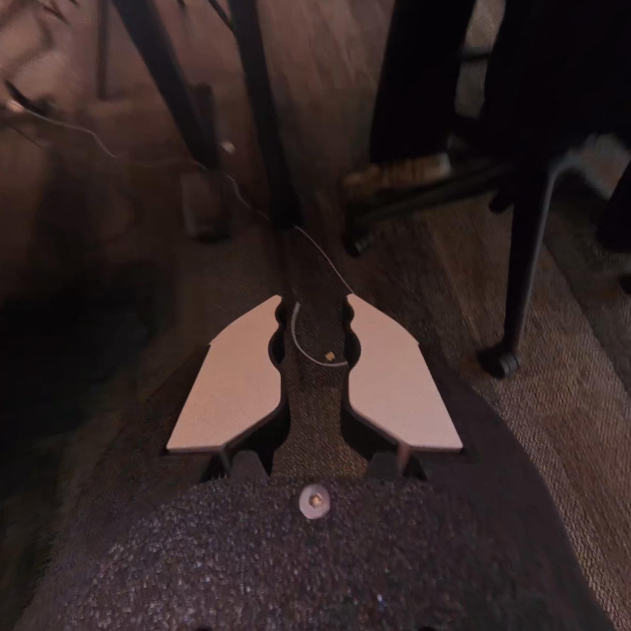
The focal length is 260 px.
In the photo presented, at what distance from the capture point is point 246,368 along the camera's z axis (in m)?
0.084

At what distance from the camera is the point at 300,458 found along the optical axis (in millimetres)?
506

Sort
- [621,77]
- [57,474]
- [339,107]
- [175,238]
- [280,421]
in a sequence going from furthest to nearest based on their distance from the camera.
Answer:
1. [339,107]
2. [175,238]
3. [57,474]
4. [621,77]
5. [280,421]

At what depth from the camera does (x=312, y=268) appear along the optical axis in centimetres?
63.0

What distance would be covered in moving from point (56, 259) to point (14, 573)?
0.635m

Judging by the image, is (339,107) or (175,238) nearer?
(175,238)

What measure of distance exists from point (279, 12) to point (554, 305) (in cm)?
131.9

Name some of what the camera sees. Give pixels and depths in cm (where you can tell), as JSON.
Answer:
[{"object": "thin white wire", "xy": [293, 328]}, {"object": "chair caster", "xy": [500, 362], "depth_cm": 49.3}]

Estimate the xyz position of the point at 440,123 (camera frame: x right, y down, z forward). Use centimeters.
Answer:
(22.9, -35.1, 48.4)

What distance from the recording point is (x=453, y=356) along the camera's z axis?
55.6cm

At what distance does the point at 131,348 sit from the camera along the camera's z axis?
1.876ft

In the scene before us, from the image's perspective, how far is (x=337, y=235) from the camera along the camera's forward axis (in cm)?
65.6

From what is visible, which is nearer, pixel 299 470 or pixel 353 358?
pixel 353 358

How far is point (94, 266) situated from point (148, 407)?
0.778 m

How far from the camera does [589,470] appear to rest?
1.583ft

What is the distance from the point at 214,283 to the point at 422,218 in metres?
0.536

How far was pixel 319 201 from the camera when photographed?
68.9 cm

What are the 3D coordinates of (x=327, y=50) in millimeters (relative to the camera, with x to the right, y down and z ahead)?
(40, -885, 884)
